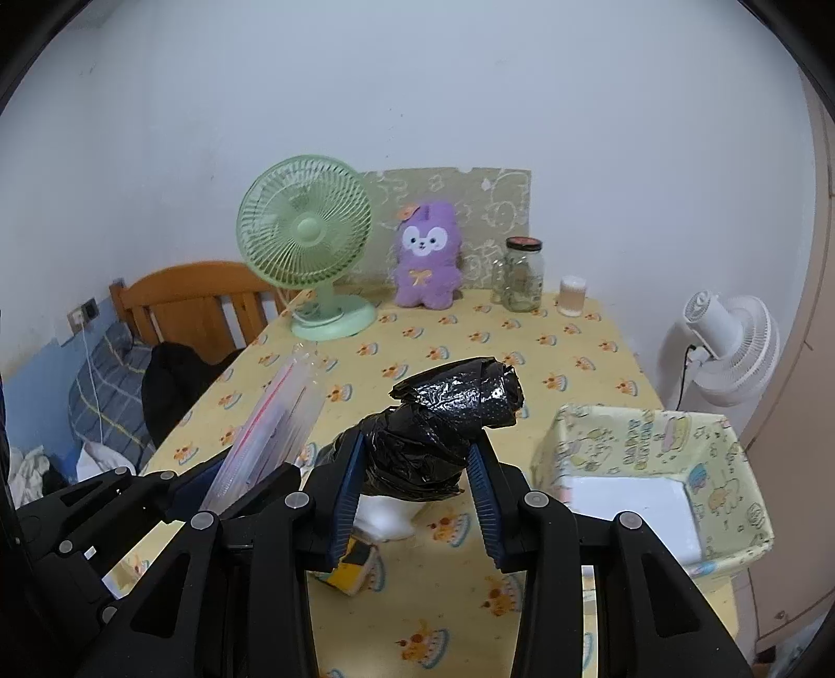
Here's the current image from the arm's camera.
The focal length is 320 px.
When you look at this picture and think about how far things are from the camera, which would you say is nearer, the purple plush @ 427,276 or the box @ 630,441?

The box sits closer.

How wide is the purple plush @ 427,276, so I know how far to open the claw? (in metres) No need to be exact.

Best guess: 0.12 metres.

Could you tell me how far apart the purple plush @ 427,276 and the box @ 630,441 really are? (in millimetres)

About 471 millimetres.

